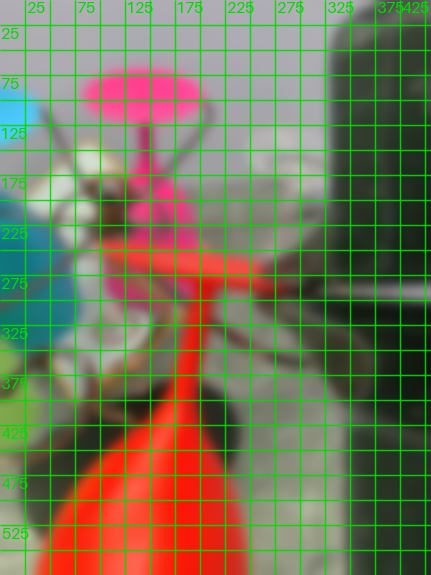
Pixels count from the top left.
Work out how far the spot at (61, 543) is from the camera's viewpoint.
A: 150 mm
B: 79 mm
A
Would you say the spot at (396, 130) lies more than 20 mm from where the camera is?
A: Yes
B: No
A
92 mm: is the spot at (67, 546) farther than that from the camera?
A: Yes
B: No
A
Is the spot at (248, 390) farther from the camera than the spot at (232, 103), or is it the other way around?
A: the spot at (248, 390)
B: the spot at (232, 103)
B
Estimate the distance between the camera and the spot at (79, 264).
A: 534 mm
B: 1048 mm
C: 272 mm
A
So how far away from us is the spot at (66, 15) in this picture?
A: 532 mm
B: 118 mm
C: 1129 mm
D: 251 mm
A
